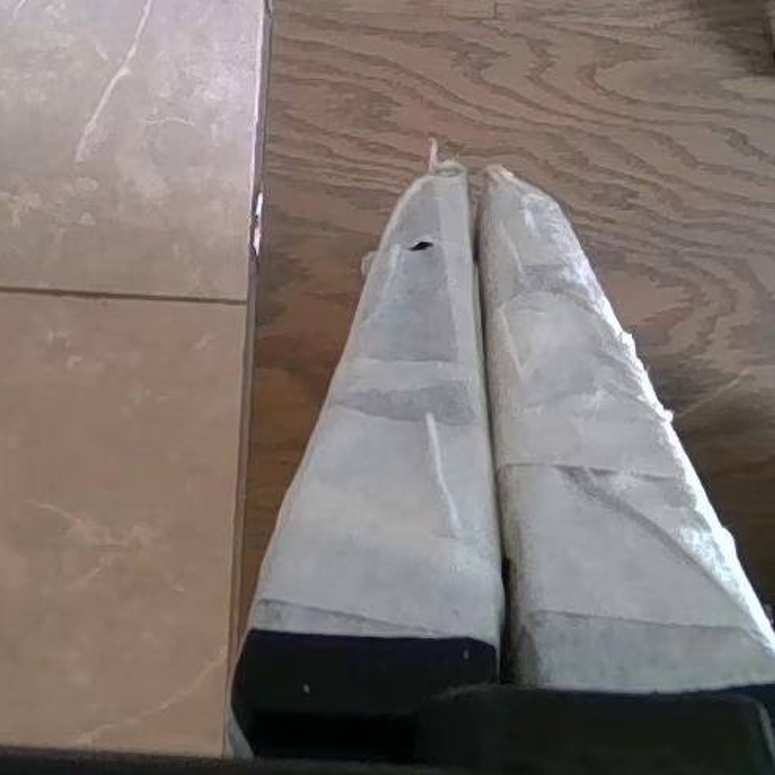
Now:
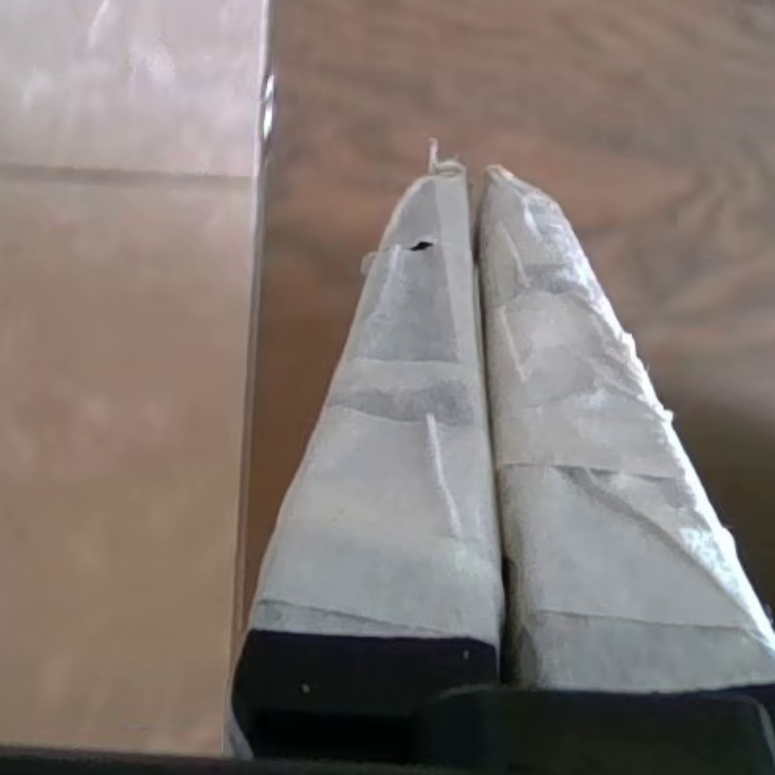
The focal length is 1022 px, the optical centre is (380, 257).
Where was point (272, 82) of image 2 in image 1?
[262, 199]
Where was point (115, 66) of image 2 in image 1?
[104, 183]
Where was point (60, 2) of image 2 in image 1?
[48, 119]
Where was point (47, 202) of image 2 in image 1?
[36, 320]
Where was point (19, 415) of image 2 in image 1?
[9, 534]
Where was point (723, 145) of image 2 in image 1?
[716, 263]
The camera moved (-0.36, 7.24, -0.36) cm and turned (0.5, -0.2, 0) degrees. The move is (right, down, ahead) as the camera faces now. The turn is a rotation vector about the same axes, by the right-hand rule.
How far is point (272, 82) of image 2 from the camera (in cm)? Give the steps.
Same point in image 1: (262, 199)
Lens distortion: small
Corrected for the turn = (262, 199) rotated by (-0.5, 0.2, 0) degrees = (266, 208)
Parallax in y = 208 - 82 = 126 px
Pixels from centre = 208 - 257 = -49 px
Depth = (focal length * move down - pixels from centre * move ahead) / parallax = (1022 * 7.24 - (-49) * (-0.36)) / 126 = (7399.28 - 17.64) / 126 = 7381.64 / 126 = 58.6 cm
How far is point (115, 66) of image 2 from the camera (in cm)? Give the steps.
Same point in image 1: (104, 183)
Lens distortion: small
Corrected for the turn = (104, 183) rotated by (-0.5, 0.2, 0) degrees = (108, 192)
Parallax in y = 192 - 66 = 126 px
Pixels from centre = 192 - 257 = -65 px
Depth = (focal length * move down - pixels from centre * move ahead) / parallax = (1022 * 7.24 - (-65) * (-0.36)) / 126 = (7399.28 - 23.4) / 126 = 7375.88 / 126 = 58.5 cm
